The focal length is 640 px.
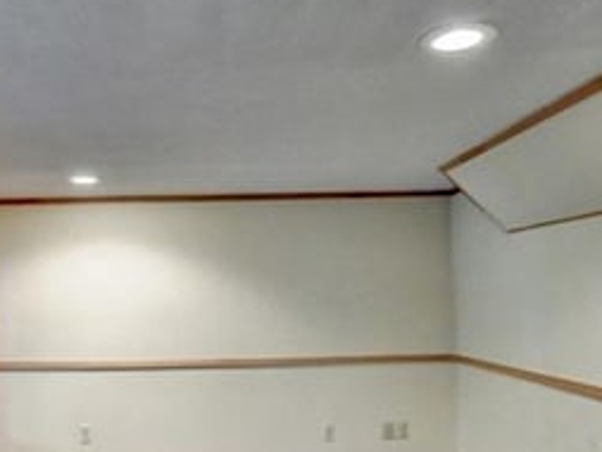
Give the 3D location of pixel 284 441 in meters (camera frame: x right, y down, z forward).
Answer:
(-0.15, 1.62, 4.74)

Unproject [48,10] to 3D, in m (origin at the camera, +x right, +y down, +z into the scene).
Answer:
(-0.64, -0.54, 1.54)

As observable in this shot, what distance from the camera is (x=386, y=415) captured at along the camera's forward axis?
489cm

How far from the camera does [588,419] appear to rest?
3.42 meters

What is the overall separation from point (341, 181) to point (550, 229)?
50.2 inches

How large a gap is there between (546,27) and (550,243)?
204cm

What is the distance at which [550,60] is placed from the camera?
227 cm

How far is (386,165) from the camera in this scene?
394cm

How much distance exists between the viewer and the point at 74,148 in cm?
300

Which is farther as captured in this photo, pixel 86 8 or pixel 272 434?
pixel 272 434

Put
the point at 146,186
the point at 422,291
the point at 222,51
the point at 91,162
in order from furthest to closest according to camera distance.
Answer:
the point at 422,291
the point at 146,186
the point at 91,162
the point at 222,51

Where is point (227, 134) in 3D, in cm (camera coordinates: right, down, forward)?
(-36, -41, 294)

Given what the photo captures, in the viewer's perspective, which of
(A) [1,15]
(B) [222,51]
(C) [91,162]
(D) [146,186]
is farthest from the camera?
(D) [146,186]

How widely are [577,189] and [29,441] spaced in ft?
12.7

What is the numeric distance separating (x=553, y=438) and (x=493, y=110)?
192cm

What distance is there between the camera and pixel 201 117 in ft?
8.63

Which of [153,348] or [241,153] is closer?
[241,153]

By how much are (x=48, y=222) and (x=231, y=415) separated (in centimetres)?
202

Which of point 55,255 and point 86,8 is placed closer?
point 86,8

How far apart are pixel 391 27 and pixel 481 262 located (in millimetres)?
3034

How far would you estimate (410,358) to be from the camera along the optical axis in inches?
196

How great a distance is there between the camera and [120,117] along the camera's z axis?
99.5 inches

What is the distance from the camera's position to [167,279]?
4722 mm
